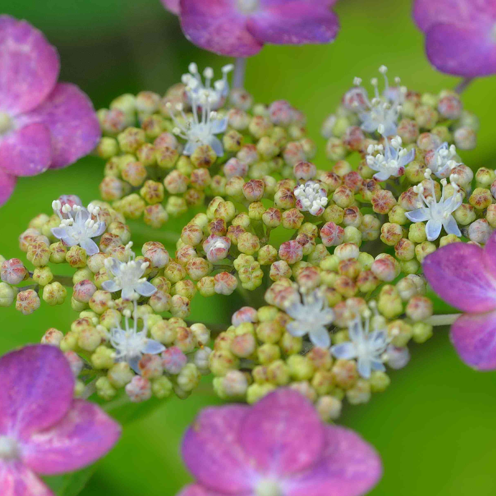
What's the distance from my viewpoint to the cluster of flower buds at pixel [260, 241] (cm)? 20.2 cm, roughly.
How far is the small white fertile flower at pixel [202, 110] from where the picture was taken (cm)? About 21.4 cm.
Next, the distance between the small white fertile flower at pixel [202, 110] and the cluster of flower buds at pixel [260, 241]. Answer in cm. I get 2.3 cm.
dist the spot at pixel [295, 443] to the pink sterile floret at pixel [2, 450] (cm)? Just about 3.5 cm.
how far is the spot at pixel [361, 359] from the spot at pixel [350, 292] in real life
Answer in cm. My estimate is 0.9 cm.
Report the depth value at the pink sterile floret at pixel [2, 450]. Answer in cm. Roughly 18.6 cm.
